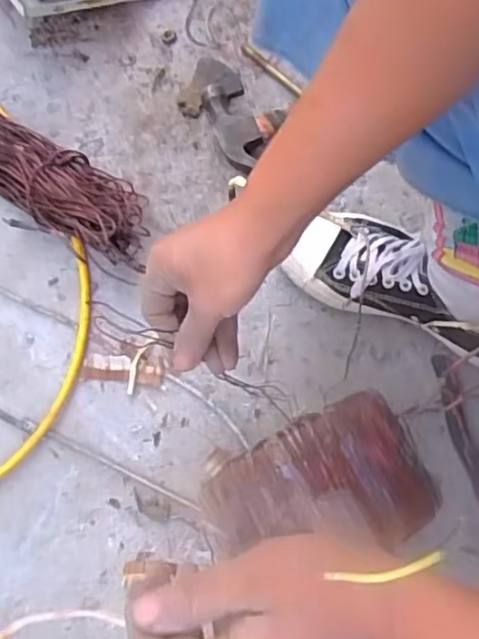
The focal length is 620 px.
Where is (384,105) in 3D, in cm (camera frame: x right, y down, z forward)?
(7.3, -10.7, 30.2)

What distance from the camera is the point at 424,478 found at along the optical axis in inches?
18.04

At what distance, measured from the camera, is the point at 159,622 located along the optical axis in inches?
11.59

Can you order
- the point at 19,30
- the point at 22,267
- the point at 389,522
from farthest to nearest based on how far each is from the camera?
the point at 19,30 > the point at 22,267 > the point at 389,522

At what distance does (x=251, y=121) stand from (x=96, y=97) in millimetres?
185

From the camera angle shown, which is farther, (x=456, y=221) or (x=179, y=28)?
(x=179, y=28)

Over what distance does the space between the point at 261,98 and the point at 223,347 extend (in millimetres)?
353

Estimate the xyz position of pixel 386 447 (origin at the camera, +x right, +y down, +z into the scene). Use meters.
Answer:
(0.106, 0.091, 0.446)

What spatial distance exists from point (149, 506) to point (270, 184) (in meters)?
0.35

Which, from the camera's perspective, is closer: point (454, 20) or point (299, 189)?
point (454, 20)

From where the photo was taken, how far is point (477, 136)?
35.9cm

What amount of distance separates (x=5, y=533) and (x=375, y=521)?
346 millimetres

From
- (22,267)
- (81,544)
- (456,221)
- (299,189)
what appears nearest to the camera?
(299,189)

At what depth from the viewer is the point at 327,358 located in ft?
1.99

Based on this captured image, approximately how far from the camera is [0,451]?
599 mm

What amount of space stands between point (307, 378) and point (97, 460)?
8.22 inches

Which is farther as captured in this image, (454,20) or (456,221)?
(456,221)

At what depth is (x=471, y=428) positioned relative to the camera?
57.1 cm

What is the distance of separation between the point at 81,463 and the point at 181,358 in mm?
224

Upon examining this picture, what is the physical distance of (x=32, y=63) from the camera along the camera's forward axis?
71.2 centimetres

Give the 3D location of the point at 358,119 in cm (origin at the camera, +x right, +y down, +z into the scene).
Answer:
(6.1, -10.2, 30.8)

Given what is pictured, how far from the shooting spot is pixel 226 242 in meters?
0.38

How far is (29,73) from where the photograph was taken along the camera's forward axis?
2.320 feet
